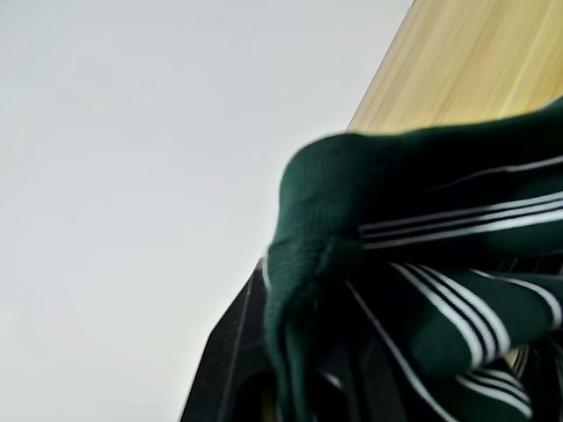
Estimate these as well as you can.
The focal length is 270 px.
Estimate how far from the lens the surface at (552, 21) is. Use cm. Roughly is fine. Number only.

27

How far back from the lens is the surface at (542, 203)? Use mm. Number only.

93

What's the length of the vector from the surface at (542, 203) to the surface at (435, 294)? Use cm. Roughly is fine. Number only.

6

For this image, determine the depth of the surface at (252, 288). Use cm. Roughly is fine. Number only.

7

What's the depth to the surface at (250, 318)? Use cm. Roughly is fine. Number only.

6

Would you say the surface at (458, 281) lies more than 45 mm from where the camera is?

Yes

